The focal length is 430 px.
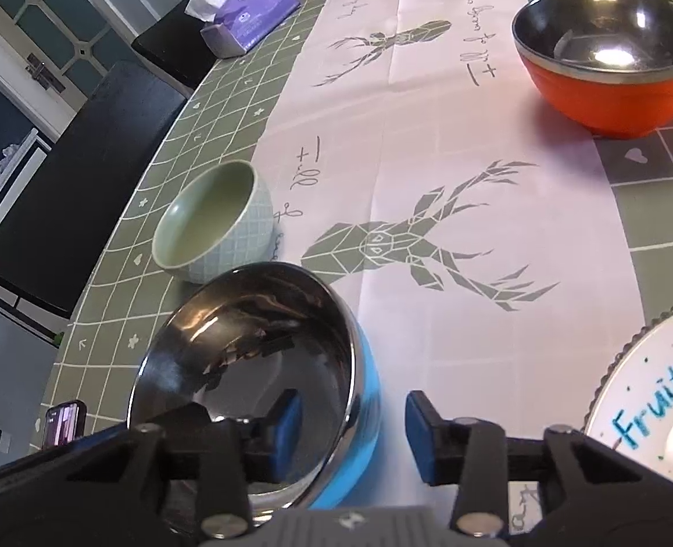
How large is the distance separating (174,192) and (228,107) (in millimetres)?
148

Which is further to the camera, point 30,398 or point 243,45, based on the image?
point 30,398

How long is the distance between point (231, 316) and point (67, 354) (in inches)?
12.44

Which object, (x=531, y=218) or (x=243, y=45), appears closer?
(x=531, y=218)

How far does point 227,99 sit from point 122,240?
239mm

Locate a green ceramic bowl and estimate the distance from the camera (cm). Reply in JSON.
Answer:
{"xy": [213, 221], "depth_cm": 34.9}

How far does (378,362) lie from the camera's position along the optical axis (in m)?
0.23

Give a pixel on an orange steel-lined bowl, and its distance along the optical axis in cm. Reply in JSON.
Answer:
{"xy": [611, 56], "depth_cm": 22.5}

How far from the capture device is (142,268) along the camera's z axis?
412mm

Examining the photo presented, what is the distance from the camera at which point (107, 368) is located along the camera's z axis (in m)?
0.35

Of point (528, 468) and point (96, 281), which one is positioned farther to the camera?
point (96, 281)

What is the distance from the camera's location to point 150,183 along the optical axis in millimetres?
520

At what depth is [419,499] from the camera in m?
0.18

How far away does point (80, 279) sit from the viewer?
0.47 metres

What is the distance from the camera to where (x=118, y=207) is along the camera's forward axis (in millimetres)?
552

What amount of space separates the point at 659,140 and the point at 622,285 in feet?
0.39

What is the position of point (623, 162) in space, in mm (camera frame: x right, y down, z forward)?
(177, -72, 223)

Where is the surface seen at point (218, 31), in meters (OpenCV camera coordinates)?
(-0.198, -0.402, 0.626)

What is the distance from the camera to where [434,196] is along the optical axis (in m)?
0.28
